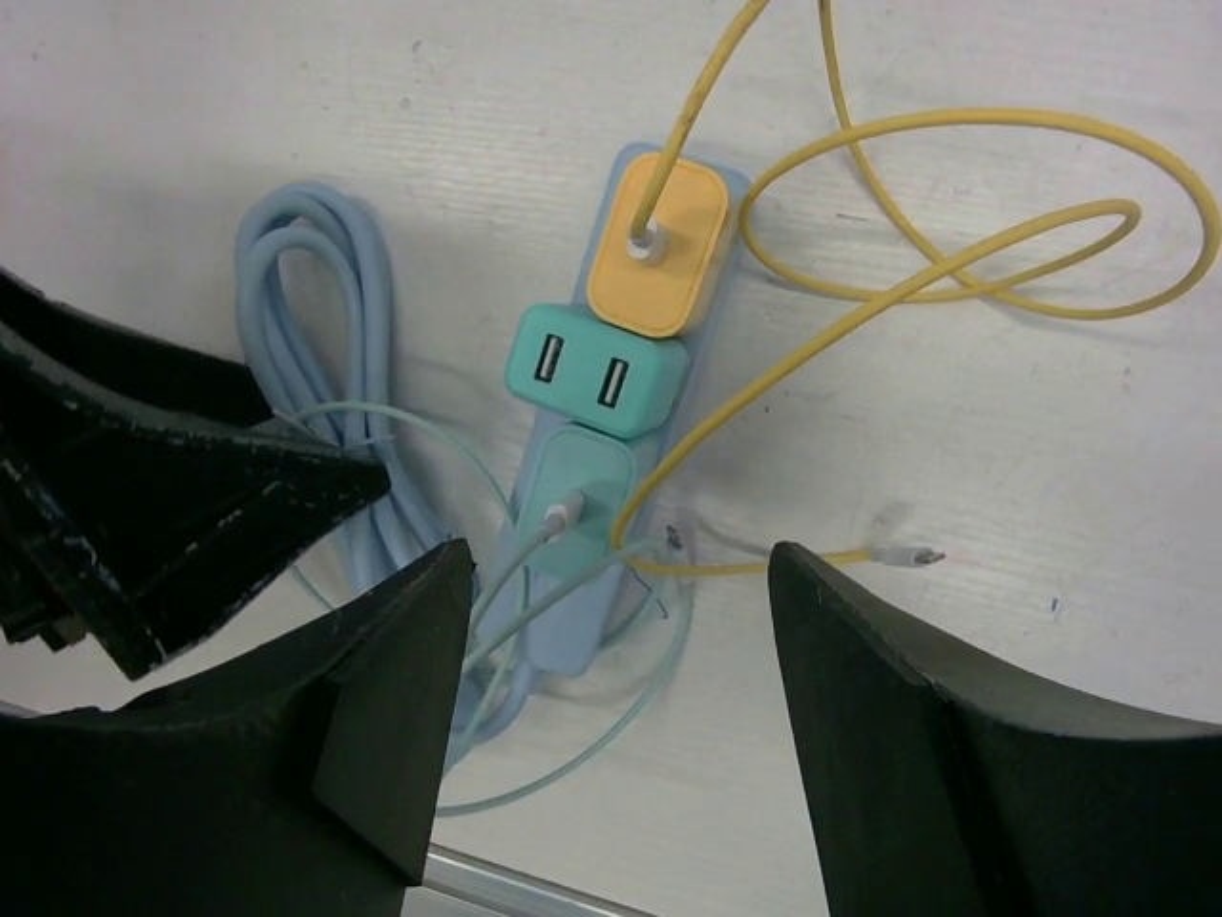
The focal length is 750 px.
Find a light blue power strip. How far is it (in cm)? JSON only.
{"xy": [562, 640], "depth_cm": 25.5}
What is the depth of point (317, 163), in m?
0.273
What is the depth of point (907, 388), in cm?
24.2
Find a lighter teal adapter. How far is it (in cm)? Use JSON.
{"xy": [613, 381], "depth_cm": 19.0}
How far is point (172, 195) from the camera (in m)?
0.288
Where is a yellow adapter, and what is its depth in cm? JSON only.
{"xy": [655, 297], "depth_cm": 18.6}
